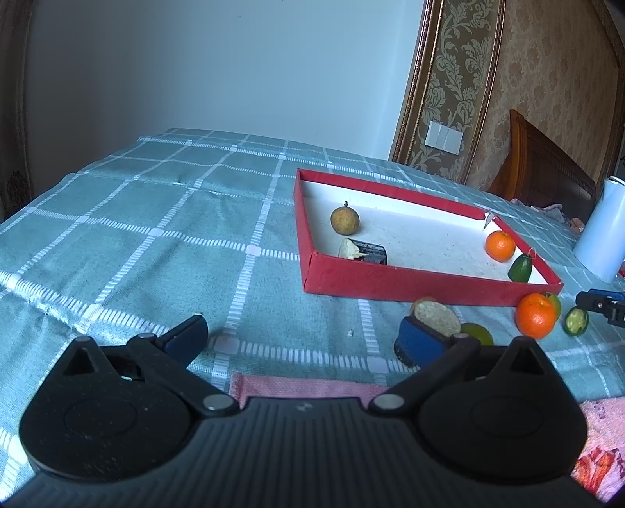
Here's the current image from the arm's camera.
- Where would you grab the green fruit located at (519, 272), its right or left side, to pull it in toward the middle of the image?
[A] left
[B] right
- [A]
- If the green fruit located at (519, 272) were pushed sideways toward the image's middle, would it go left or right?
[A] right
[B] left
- [B]
